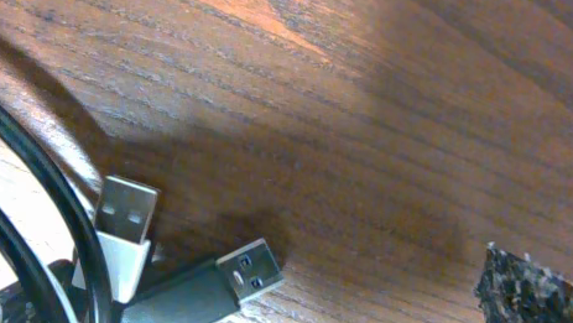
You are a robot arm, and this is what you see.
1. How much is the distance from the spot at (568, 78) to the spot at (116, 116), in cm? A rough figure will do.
~11 cm
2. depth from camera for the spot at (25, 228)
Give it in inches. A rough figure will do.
~4 in
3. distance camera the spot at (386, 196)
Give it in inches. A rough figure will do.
~4 in
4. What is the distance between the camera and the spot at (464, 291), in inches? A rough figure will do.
~4 in
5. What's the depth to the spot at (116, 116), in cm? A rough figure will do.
~9 cm
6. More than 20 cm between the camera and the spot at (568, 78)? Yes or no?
no
